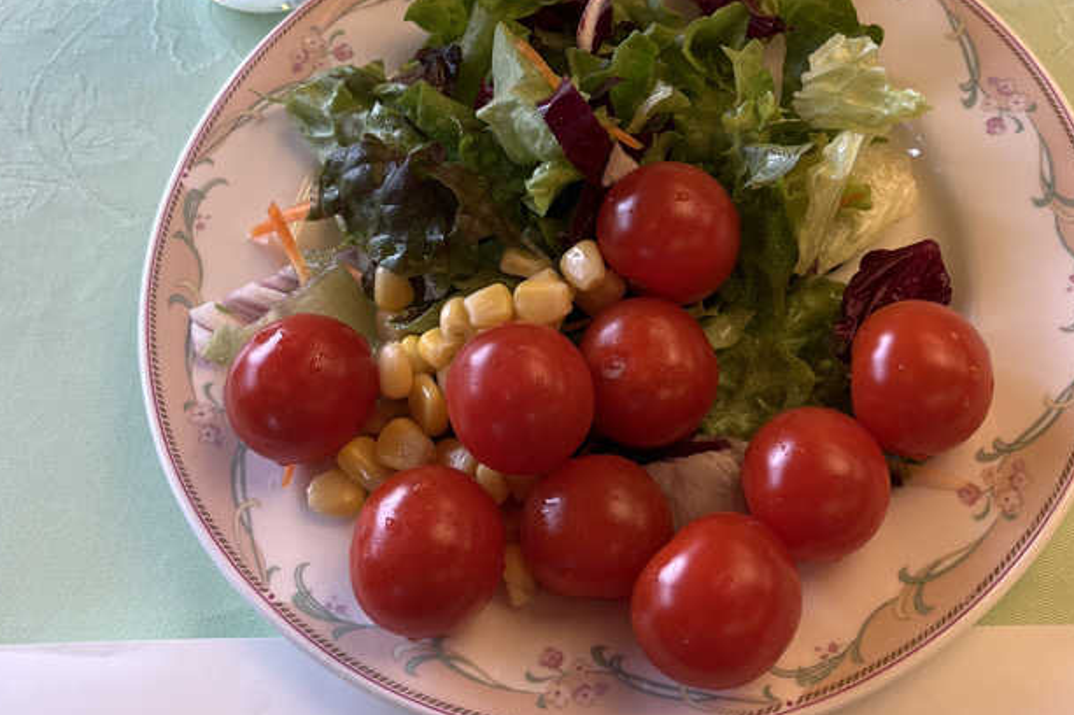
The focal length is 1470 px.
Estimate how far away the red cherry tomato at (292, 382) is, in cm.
29.8
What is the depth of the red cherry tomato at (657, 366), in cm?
29.9
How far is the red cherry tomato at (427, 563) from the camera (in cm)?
27.9
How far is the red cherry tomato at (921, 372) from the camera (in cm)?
29.0
